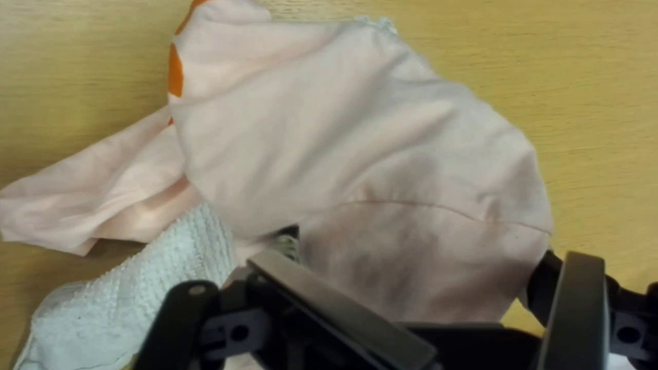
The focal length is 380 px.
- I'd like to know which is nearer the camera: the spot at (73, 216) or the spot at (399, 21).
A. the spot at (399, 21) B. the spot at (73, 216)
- B.
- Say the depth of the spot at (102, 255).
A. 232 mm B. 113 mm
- A.
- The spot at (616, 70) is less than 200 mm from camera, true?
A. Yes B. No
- B.
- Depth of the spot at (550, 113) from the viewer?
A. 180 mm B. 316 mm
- B.
